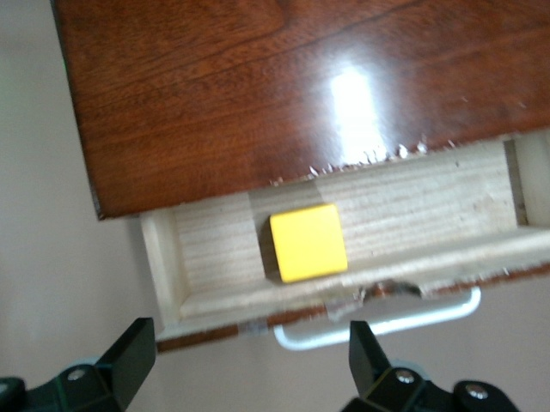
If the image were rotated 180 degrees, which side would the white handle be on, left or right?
Left
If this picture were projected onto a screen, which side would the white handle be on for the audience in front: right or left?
Right
